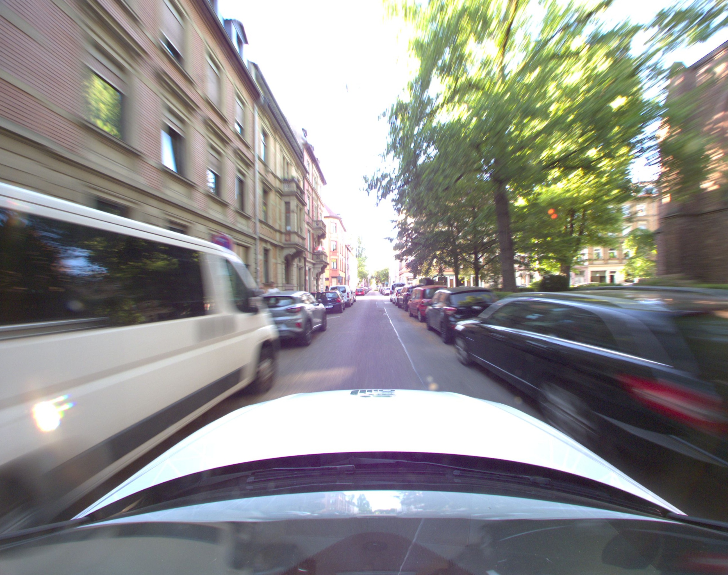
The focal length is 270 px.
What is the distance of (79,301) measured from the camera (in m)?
1.68

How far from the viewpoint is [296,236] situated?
18987mm

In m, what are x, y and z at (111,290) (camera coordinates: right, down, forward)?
(-1.74, 0.03, 1.84)

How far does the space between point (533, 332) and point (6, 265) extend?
4.23m

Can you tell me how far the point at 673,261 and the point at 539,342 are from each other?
19.7 meters

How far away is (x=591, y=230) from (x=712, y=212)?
19.4 meters

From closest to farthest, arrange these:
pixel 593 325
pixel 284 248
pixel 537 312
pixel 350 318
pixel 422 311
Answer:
pixel 593 325, pixel 537 312, pixel 422 311, pixel 350 318, pixel 284 248

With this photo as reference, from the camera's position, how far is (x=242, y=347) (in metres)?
3.46

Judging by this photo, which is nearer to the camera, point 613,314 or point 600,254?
point 613,314

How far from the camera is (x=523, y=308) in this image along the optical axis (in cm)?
364

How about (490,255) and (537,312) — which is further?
(490,255)

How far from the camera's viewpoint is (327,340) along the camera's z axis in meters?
8.10

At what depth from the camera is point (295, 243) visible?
61.2ft

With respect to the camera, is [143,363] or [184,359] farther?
[184,359]

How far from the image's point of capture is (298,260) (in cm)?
2318

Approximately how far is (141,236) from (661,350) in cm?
406

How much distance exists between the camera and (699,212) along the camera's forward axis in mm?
15064

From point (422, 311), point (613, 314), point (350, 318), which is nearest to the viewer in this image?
point (613, 314)

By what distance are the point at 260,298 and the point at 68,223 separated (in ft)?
7.72

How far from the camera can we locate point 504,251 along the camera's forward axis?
1460cm

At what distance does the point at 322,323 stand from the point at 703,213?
69.9ft

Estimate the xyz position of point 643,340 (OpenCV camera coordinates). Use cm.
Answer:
(214, 42, 213)

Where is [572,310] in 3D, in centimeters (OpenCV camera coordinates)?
(214, 26, 287)
